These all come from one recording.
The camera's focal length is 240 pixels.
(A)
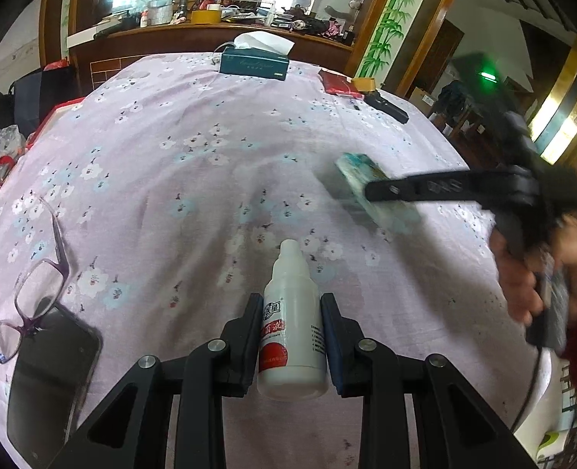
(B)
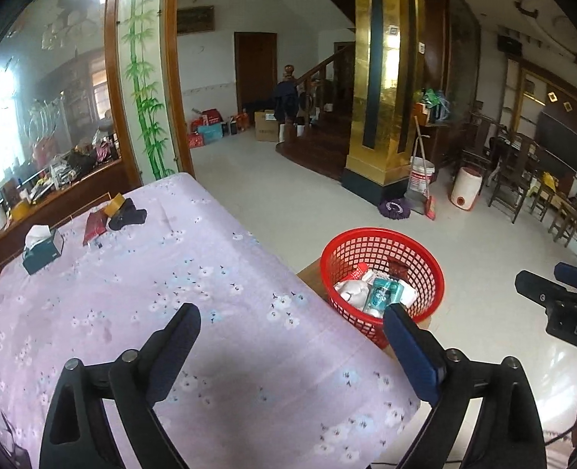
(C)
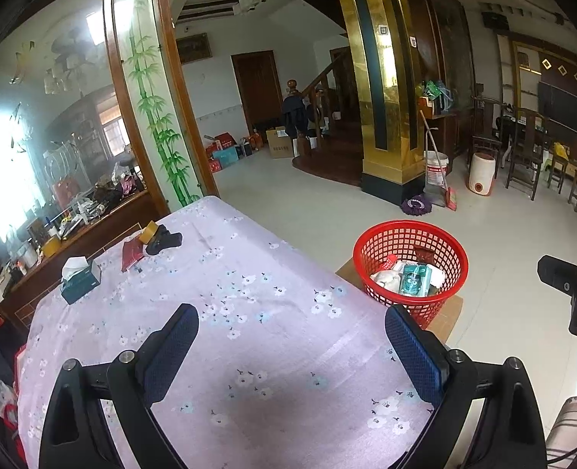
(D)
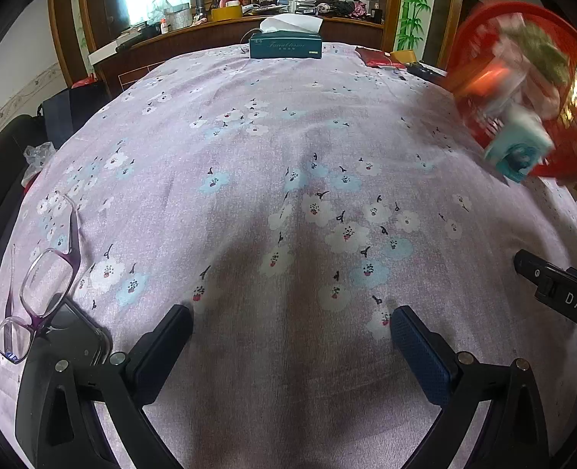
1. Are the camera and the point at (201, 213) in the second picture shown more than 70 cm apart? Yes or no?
No.
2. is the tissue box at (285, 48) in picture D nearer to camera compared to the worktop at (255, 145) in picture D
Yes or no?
No.
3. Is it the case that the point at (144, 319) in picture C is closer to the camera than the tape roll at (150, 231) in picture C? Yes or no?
Yes.
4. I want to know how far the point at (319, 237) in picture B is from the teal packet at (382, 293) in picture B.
About 130.2 cm.
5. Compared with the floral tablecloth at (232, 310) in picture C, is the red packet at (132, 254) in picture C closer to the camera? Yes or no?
No.
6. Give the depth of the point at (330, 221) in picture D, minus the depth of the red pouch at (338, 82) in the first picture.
-32.7 cm.
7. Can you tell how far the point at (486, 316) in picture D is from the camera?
About 10.4 cm.
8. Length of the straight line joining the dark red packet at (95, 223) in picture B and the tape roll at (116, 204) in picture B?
About 8.6 cm.
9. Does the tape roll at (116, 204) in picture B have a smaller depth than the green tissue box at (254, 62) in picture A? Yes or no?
No.
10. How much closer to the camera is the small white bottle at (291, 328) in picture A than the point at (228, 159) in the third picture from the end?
289.9 cm.
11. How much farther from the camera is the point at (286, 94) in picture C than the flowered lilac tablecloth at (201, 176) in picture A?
437.9 cm.
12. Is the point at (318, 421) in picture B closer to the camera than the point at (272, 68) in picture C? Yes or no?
Yes.
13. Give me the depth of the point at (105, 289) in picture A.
About 13.7 cm.
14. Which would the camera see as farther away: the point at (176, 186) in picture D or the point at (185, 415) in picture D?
The point at (176, 186) in picture D.
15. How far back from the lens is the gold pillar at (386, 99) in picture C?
About 151.7 cm.
